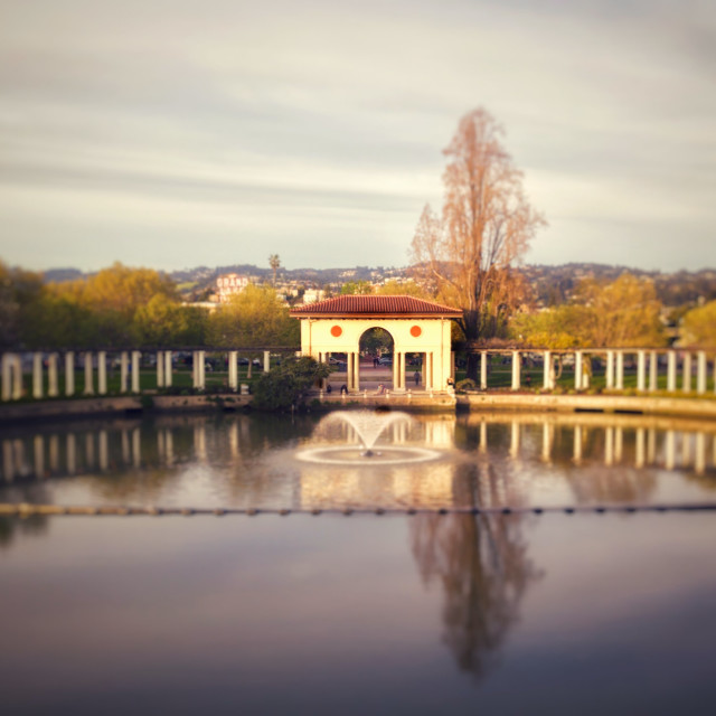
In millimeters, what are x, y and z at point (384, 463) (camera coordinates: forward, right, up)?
(29750, 934, -3755)

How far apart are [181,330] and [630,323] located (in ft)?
101

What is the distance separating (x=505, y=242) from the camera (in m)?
53.2

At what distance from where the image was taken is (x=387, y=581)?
1786 centimetres

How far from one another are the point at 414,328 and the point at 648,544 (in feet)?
99.2

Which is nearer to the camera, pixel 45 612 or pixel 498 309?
pixel 45 612

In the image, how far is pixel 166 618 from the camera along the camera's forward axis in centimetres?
1606

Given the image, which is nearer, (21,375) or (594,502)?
(594,502)

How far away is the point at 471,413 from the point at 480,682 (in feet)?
104

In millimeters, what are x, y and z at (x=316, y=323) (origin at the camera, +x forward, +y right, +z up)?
(49500, -2479, 2016)

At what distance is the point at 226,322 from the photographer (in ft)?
206

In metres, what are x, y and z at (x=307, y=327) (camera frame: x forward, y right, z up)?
(49.47, -3.01, 1.82)

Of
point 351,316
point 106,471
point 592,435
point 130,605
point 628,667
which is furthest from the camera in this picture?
point 351,316

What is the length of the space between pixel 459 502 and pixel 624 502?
4.84m

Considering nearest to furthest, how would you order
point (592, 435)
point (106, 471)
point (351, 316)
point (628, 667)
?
1. point (628, 667)
2. point (106, 471)
3. point (592, 435)
4. point (351, 316)

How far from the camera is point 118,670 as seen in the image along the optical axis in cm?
1409

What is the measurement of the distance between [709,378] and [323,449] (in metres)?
23.0

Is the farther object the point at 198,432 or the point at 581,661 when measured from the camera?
the point at 198,432

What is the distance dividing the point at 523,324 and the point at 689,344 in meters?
26.4

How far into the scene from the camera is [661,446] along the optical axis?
3362 centimetres

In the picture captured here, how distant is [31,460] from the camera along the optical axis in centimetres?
3002

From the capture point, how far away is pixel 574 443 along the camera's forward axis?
34.6m

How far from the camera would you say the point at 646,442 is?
34.8 metres
